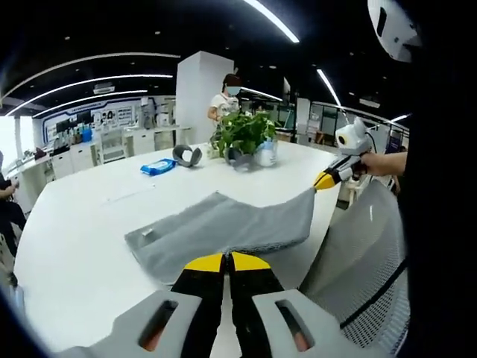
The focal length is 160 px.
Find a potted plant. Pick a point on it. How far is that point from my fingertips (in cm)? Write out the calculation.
Where the fingertips would meet: pixel (230, 242), depth ≈ 12.4 cm
Potted plant: pixel (241, 133), depth ≈ 80.7 cm
Ahead = object depth - fingertip depth = 80.7 - 12.4 = 68.3 cm
Right of the fingertips ≈ 4.3 cm
Down from the fingertips ≈ -30.1 cm
Total distance = sqrt(ahead^2 + right^2 + down^2) = sqrt(68.3^2 + 4.3^2 + (-30.1)^2) = 74.8 cm
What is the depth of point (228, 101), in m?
1.669
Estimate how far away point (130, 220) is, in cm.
36.9
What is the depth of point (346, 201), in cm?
98.9
